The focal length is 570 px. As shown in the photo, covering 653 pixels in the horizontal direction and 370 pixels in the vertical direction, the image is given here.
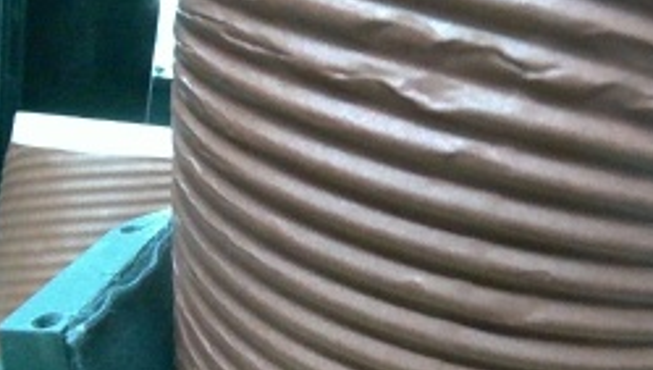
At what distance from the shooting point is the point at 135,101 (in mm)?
1411

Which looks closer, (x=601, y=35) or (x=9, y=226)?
(x=601, y=35)

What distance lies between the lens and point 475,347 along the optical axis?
0.05m

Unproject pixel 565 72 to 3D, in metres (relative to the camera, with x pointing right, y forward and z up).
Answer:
(0.020, 0.047, 0.010)

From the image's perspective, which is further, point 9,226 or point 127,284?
point 9,226

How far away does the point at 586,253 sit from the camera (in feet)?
0.17

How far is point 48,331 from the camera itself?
0.214 feet

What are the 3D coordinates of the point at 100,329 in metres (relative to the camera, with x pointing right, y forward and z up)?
(-0.027, 0.069, -0.017)

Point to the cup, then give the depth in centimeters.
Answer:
[468,219], 5.0 centimeters

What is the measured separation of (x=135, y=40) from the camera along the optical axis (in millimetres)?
1382

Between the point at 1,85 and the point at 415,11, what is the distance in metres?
1.43

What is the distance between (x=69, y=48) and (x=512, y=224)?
1.45 meters

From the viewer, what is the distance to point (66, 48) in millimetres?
1332

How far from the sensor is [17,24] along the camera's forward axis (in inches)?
50.35

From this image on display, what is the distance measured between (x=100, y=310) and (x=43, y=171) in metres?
0.12

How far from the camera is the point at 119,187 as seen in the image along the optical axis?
17.3cm
